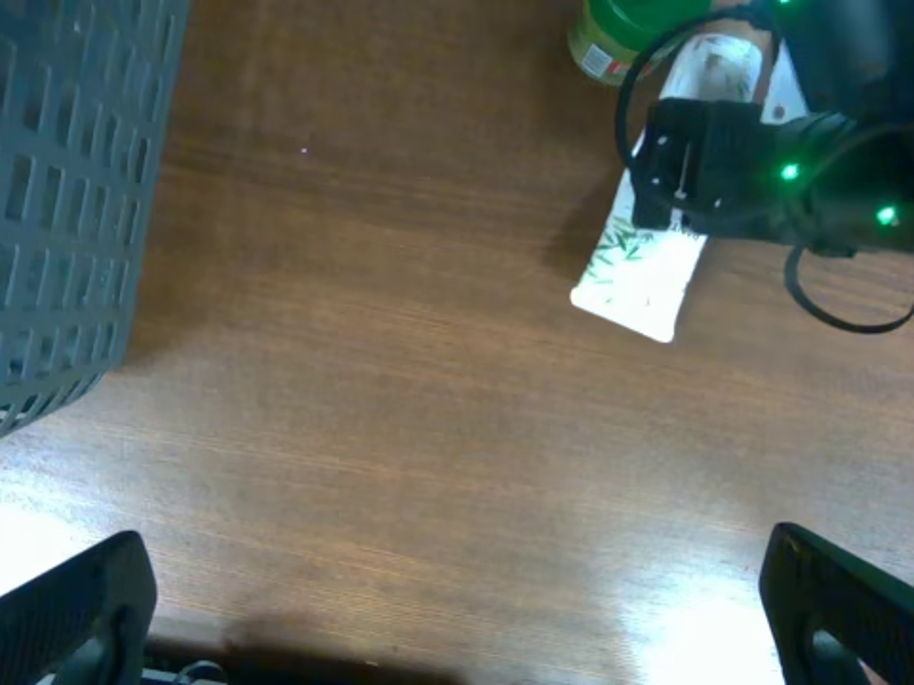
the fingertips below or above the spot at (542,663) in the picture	Above
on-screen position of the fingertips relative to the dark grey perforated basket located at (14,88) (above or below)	Below
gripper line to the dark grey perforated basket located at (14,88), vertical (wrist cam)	Up by 2 inches
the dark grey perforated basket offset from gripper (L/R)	Left by 7 inches
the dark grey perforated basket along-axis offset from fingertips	7 inches
